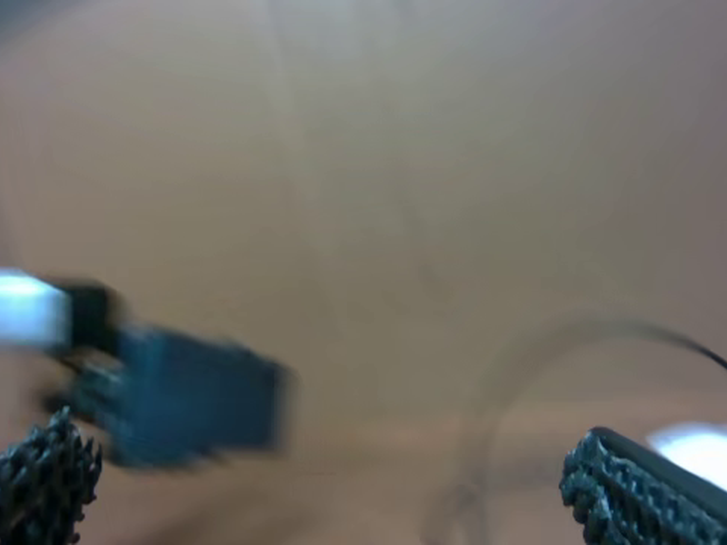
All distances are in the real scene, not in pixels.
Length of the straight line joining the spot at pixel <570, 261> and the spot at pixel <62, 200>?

728 millimetres

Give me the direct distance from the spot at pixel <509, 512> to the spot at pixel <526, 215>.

302 millimetres

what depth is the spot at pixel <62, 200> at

741 millimetres

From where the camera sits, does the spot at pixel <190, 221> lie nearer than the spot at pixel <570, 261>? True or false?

False

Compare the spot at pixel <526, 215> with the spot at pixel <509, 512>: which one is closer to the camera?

The spot at pixel <509, 512>

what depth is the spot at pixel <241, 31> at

590 millimetres

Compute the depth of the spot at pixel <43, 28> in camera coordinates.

678 millimetres

